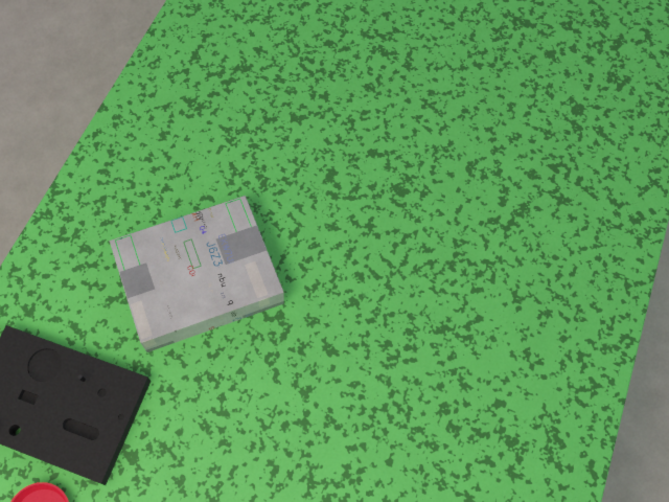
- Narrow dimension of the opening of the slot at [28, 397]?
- 1.4 cm
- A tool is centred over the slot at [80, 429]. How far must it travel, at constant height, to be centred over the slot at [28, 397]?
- 8.6 cm
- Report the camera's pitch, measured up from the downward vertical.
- 23 deg
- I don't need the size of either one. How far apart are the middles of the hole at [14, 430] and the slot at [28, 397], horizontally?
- 4.5 cm
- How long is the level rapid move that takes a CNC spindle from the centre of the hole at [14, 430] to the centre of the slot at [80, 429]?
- 8.7 cm
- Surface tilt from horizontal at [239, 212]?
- 0 deg
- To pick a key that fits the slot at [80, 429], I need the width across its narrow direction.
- 1.6 cm
